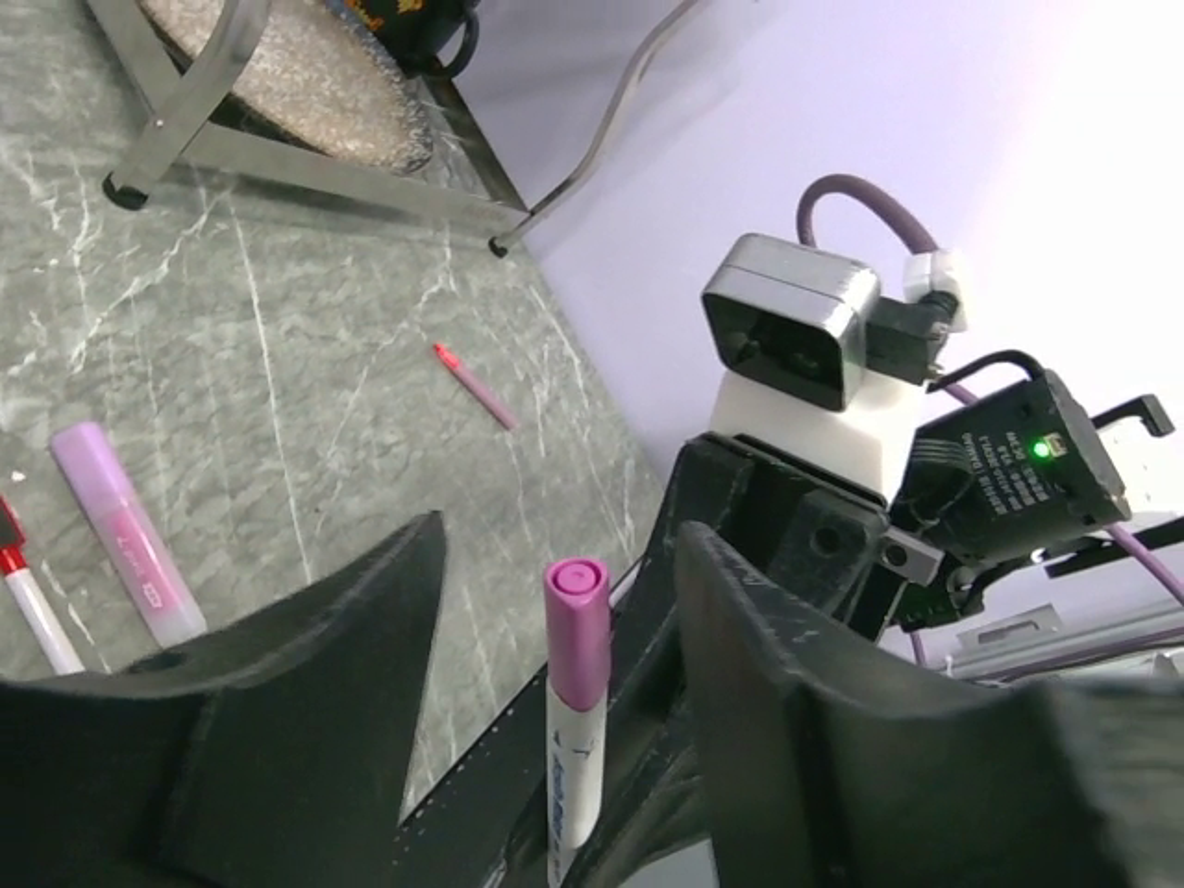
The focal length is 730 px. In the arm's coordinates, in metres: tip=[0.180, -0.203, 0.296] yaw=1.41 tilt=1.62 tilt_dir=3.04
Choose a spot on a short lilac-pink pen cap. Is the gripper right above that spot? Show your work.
Short lilac-pink pen cap: at (578, 581)
Spot straight below the gripper: (25, 810)
Error right in the image ≈ -0.004 m
Error up in the image ≈ -0.018 m (measured in the arm's xy plane; from this camera angle, the point appears above the landing spot)
Image right, in the arm's axes = (cos(yaw), sin(yaw)) = (cos(1.41), sin(1.41)) = (0.160, 0.987)
Image up, in the arm's axes = (-sin(yaw), cos(yaw)) = (-0.987, 0.160)
Move = error right · image right + error up · image up = -0.004 · (0.160, 0.987) + (-0.018) · (-0.987, 0.160) = (0.017, -0.007) m
Target = tip + move = (0.180, -0.203) + (0.017, -0.007) = (0.197, -0.210) m
Length of the move = √(0.017² + (-0.007)²) = 0.018 m
Lined up (within 0.02 m)? 0.018 < 0.02, so yes
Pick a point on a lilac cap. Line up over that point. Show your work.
Lilac cap: at (84, 454)
Spot straight below the gripper: (25, 810)
Error right in the image ≈ -0.055 m (measured in the arm's xy plane; from this camera angle, the point appears right of the landing spot)
Error up in the image ≈ 0.140 m
Image right, in the arm's axes = (cos(yaw), sin(yaw)) = (cos(1.41), sin(1.41)) = (0.160, 0.987)
Image up, in the arm's axes = (-sin(yaw), cos(yaw)) = (-0.987, 0.160)
Move = error right · image right + error up · image up = -0.055 · (0.160, 0.987) + 0.140 · (-0.987, 0.160) = (-0.147, -0.032) m
Target = tip + move = (0.180, -0.203) + (-0.147, -0.032) = (0.033, -0.235) m
Length of the move = √((-0.147)² + (-0.032)²) = 0.150 m
Already lined up (within 0.02 m)? 0.150 ≥ 0.02, so no
